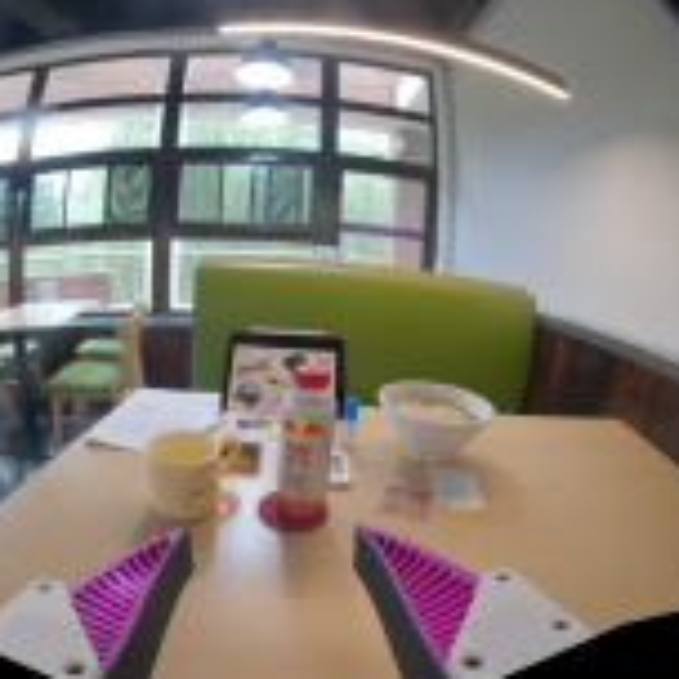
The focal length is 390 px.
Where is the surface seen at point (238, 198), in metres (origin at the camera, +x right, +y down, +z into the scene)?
(-0.770, -1.155, 2.942)

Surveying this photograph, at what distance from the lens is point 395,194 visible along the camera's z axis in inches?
124.79

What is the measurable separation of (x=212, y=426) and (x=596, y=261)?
160.3 centimetres

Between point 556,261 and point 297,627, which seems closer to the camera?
point 297,627

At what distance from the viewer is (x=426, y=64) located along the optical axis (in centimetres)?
268.1

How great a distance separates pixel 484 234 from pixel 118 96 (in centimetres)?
310.9

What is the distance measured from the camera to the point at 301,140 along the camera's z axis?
2.927 meters

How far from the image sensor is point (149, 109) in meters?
2.569

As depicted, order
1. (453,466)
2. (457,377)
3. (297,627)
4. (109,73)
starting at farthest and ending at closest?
(109,73) > (457,377) > (453,466) > (297,627)

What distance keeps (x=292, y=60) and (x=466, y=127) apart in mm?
1557

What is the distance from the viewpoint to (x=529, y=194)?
1.860 meters

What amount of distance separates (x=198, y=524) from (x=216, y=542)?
0.127ft

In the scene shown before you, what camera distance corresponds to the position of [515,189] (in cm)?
199.4

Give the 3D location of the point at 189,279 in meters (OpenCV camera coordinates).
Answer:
(-1.208, -0.519, 3.022)

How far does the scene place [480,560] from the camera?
0.373 metres

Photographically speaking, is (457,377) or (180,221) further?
(180,221)

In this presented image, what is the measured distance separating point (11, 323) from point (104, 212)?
1.506m

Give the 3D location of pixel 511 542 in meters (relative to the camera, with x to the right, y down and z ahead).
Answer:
(0.228, 0.243, 0.407)

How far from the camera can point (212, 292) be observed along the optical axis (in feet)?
4.287

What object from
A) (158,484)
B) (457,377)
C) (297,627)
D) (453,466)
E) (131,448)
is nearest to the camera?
(297,627)

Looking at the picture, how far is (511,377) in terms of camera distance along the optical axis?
145.5 cm

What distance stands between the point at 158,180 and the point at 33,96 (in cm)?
166.5

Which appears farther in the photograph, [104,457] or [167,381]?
[167,381]
